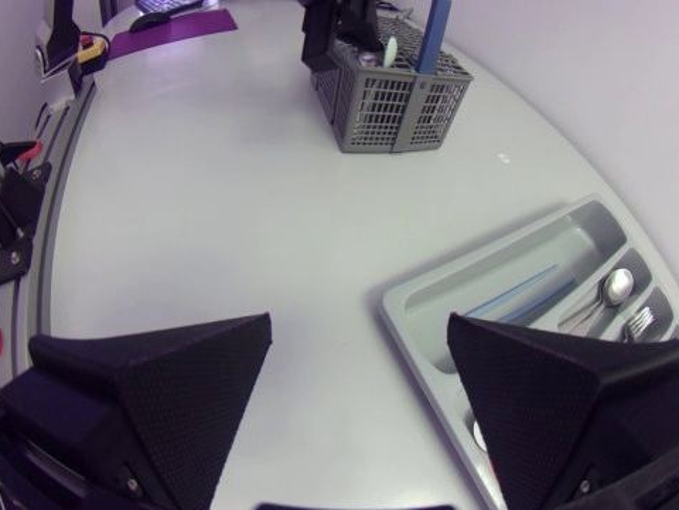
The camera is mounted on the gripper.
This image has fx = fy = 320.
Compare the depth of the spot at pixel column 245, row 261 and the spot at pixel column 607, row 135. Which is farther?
The spot at pixel column 607, row 135
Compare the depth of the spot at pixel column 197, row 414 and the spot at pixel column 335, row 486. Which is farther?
The spot at pixel column 335, row 486
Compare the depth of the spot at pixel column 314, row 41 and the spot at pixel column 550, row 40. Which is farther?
The spot at pixel column 550, row 40
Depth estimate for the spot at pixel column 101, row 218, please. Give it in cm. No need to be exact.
Around 28 centimetres
